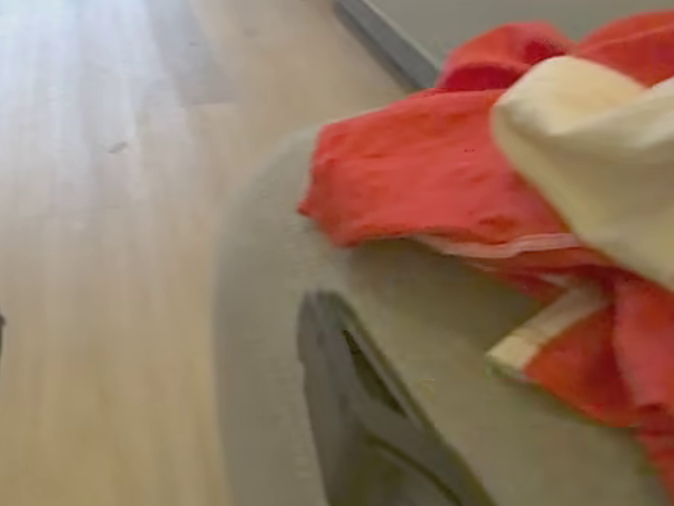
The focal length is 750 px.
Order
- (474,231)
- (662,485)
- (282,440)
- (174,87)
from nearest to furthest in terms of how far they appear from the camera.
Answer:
(662,485) < (474,231) < (282,440) < (174,87)

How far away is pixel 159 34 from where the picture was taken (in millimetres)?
1566

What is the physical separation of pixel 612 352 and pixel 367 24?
125.5 cm

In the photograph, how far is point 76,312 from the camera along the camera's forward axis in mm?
854

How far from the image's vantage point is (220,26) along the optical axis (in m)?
1.595

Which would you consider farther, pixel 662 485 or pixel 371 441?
pixel 662 485

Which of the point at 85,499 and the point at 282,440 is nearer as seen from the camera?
the point at 282,440

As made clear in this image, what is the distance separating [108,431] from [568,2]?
65.4cm

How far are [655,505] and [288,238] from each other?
0.207 meters

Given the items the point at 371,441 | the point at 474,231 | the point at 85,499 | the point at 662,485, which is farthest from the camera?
the point at 85,499

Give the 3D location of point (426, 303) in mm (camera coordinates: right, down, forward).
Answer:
(36, 21, 342)

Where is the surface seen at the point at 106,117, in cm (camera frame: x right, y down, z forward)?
(-39.2, -23.2, 125.4)

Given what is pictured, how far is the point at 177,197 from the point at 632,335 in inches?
33.89

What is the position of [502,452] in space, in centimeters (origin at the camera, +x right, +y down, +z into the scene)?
(5.3, 6.7, 28.3)

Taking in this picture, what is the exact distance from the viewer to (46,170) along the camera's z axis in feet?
3.614

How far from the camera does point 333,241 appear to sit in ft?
1.206

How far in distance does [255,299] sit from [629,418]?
190mm

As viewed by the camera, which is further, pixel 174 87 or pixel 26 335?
pixel 174 87

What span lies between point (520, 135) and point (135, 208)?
2.668 feet

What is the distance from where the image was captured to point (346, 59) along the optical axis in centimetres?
146.1

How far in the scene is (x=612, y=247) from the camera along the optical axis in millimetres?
270

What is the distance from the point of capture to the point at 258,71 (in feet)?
4.625

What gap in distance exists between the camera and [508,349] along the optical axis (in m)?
0.304
